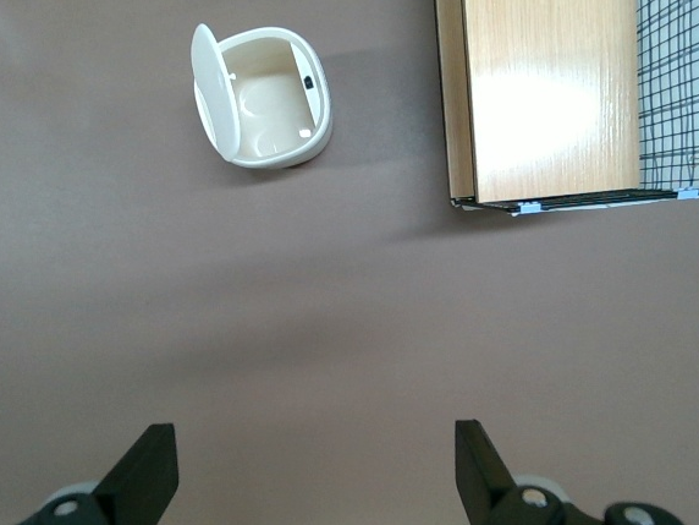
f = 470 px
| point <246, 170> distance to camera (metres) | 0.613 |
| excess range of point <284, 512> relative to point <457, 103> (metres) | 0.106 |
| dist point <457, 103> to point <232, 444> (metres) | 0.551 |
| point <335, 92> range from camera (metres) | 0.593 |
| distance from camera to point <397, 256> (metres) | 0.620 |
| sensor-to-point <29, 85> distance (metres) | 0.609 |
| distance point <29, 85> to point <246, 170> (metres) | 0.307 |
